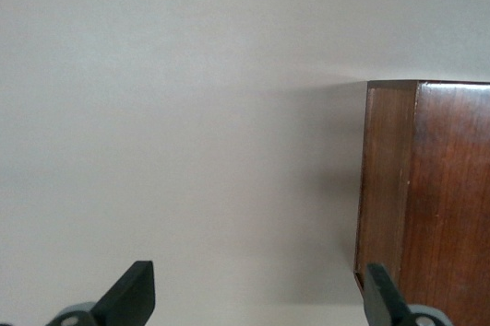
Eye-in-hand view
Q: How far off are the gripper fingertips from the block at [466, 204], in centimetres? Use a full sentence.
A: The block at [466, 204] is located 32.9 cm from the end effector's fingertips.
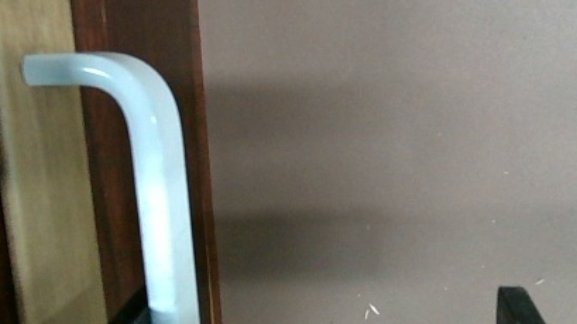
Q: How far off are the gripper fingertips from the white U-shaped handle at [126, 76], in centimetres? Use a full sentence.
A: The white U-shaped handle at [126, 76] is located 9.3 cm from the end effector's fingertips.
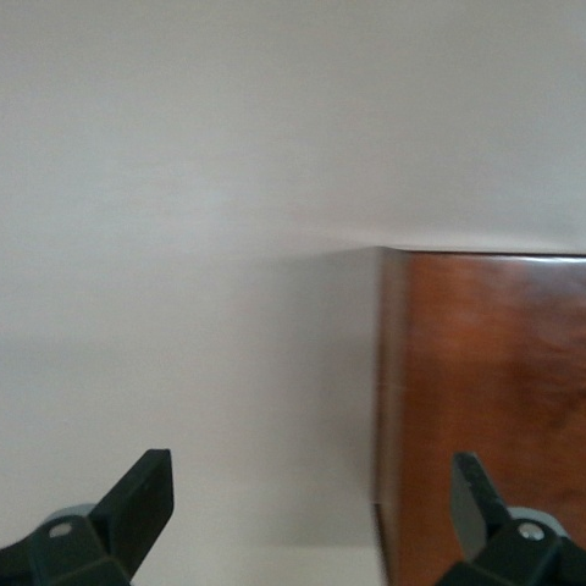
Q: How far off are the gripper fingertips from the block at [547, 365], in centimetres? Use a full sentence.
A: The block at [547, 365] is located 29.4 cm from the end effector's fingertips.
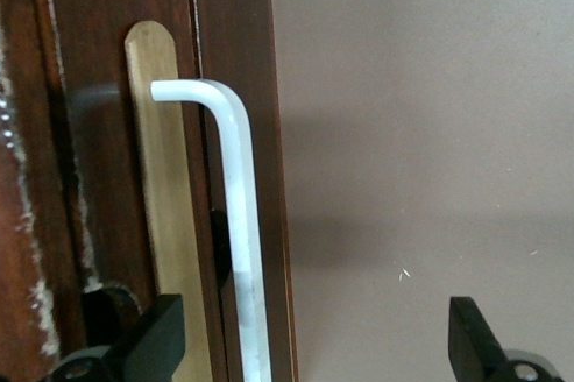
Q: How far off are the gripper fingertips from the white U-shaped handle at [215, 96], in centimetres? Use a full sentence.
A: The white U-shaped handle at [215, 96] is located 8.8 cm from the end effector's fingertips.
